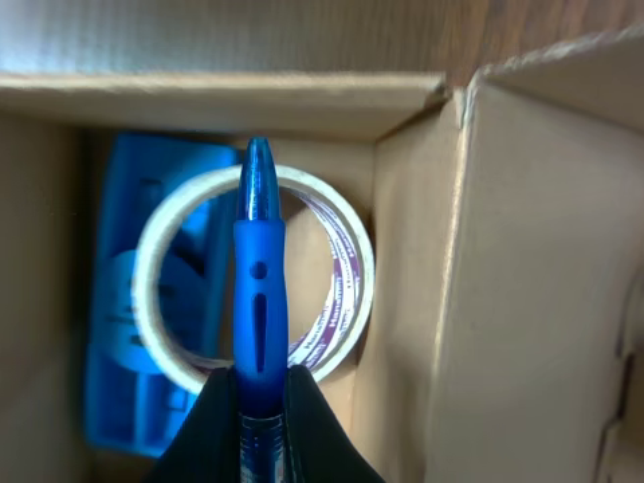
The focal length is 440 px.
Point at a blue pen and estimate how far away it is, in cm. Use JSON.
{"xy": [260, 317], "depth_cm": 8.6}
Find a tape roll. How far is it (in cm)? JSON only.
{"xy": [319, 349], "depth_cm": 17.8}
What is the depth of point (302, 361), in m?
0.179
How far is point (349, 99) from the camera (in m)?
0.099
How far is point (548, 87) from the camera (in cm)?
9.8
